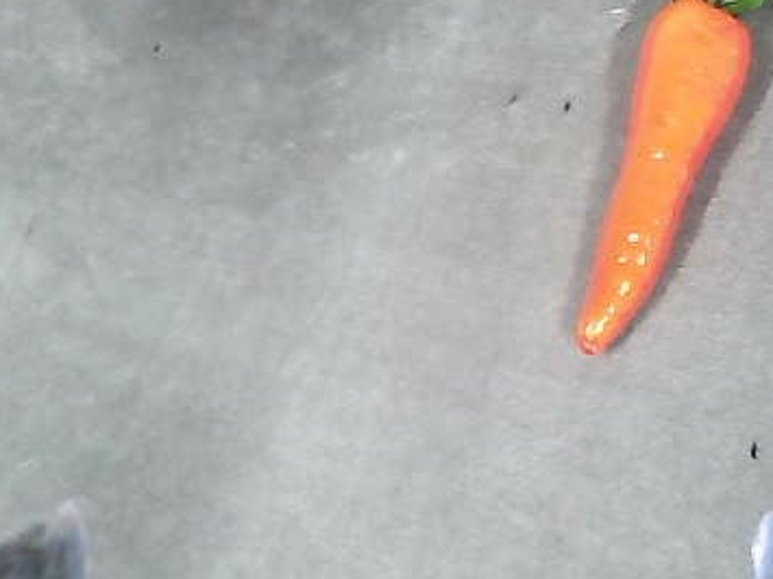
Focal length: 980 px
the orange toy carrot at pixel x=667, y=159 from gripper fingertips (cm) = 26
